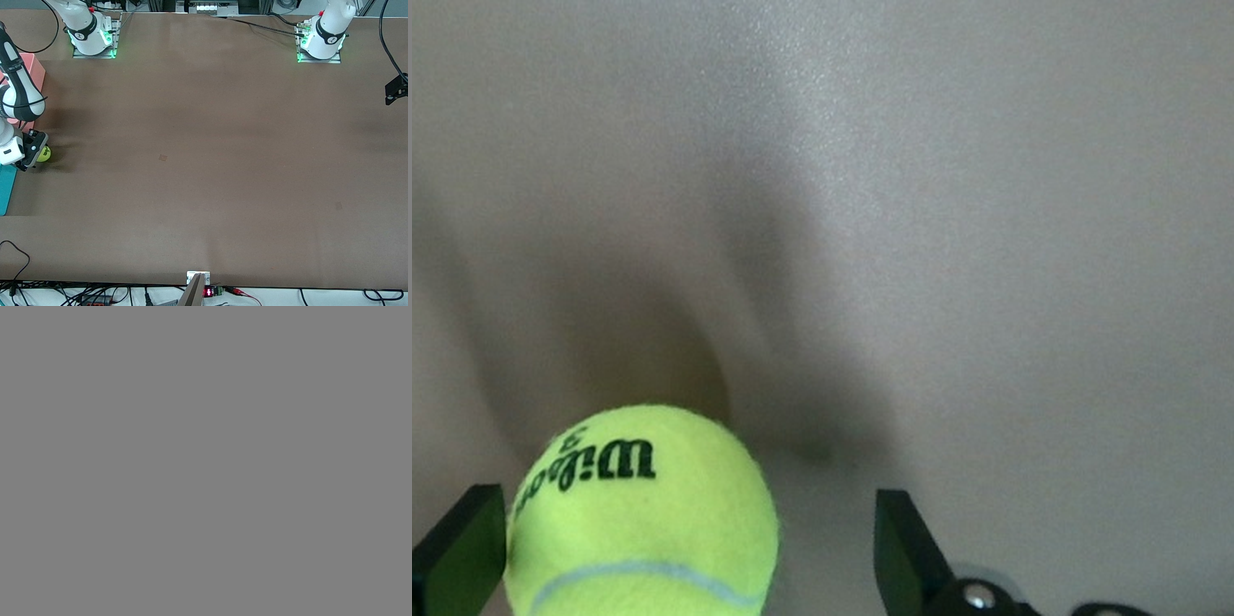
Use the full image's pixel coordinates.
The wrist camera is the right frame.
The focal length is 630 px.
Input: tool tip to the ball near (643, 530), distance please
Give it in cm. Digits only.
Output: 3.2
